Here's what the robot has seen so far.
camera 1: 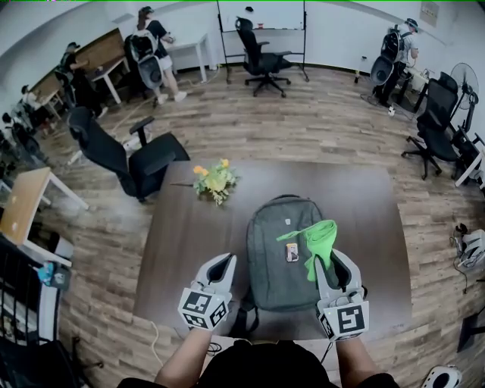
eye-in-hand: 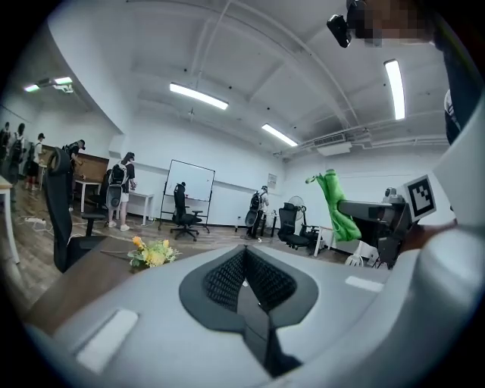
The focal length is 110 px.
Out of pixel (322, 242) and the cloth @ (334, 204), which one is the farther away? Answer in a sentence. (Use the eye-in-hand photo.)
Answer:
Pixel (322, 242) sits farther back.
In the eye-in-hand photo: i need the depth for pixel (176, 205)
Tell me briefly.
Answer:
Looks like 216 centimetres.
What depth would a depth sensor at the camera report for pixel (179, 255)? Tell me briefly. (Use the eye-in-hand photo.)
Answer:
Looks like 46 centimetres.
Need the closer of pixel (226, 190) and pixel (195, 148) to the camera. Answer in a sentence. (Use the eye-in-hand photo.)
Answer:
Pixel (195, 148) is nearer.
